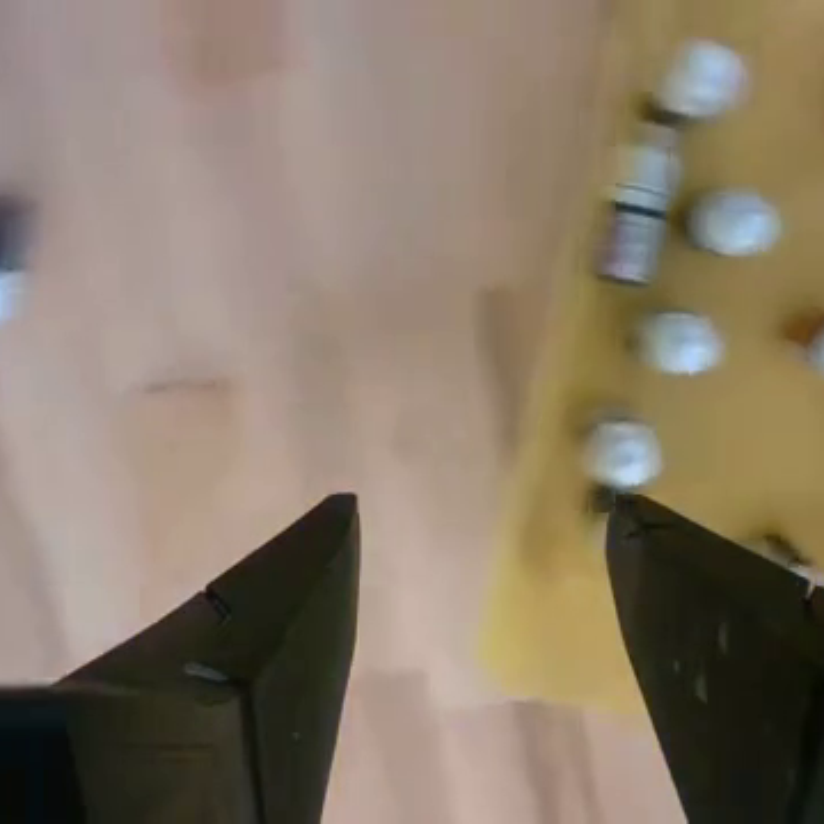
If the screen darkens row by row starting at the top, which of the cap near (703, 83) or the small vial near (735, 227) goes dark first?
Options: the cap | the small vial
the cap

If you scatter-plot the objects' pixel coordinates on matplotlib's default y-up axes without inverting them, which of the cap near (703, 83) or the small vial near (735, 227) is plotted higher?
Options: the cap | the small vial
the small vial

